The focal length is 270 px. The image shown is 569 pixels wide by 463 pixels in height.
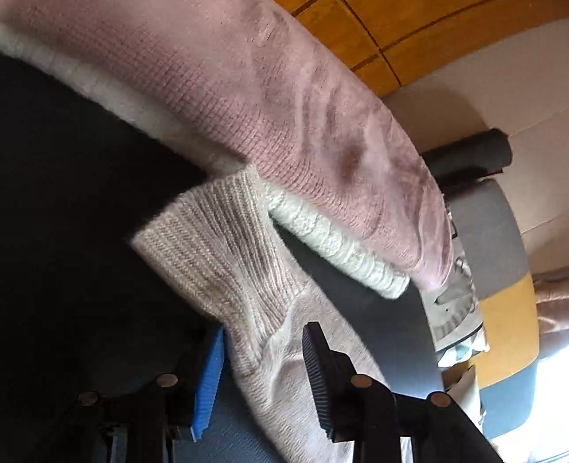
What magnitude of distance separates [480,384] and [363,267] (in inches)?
40.74

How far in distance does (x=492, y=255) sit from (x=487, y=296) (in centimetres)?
14.4

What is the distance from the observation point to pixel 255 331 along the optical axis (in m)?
0.115

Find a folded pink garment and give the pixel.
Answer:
(225,57)

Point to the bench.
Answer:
(25, 168)

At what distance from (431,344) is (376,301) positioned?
235 millimetres

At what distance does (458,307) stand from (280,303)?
82.7 centimetres

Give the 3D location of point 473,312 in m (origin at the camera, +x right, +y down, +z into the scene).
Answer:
(0.618, 0.243, 0.704)

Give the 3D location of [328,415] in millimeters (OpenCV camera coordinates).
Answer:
(14, 52, 65)

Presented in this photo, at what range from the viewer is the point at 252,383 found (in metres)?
0.109

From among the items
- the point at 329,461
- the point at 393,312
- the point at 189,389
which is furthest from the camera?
the point at 393,312

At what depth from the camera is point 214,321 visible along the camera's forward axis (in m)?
0.108

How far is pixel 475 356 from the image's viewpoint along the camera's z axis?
2.438 feet

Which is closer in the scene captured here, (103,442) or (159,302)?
(103,442)

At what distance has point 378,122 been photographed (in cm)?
24.5

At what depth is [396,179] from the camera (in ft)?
0.797

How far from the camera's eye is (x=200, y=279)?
0.104m

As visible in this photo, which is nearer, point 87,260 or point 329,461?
point 87,260

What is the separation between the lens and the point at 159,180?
0.399 feet

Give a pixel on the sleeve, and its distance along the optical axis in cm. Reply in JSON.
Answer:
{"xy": [282, 372], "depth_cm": 12.7}
